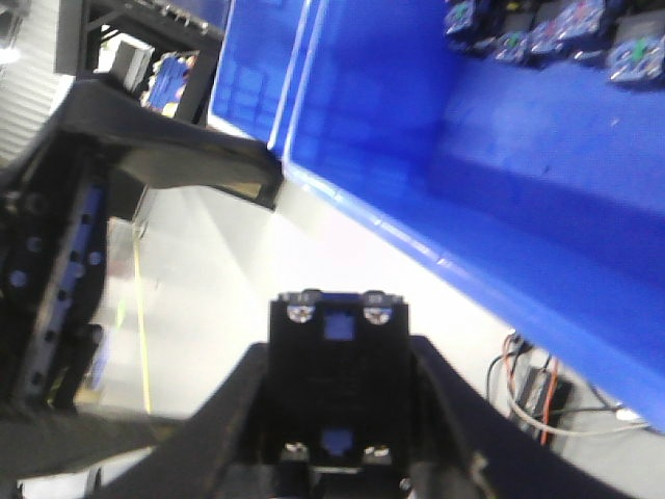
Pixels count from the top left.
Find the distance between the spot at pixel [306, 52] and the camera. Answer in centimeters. 52.0 centimeters
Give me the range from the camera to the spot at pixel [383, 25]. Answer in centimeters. 48.7 centimeters
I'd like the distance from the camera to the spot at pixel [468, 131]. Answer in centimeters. 50.3 centimeters
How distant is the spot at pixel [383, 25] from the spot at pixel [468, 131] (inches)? 5.1 inches
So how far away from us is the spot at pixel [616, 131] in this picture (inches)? 14.3 inches
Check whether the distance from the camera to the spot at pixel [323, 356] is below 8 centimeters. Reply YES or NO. NO
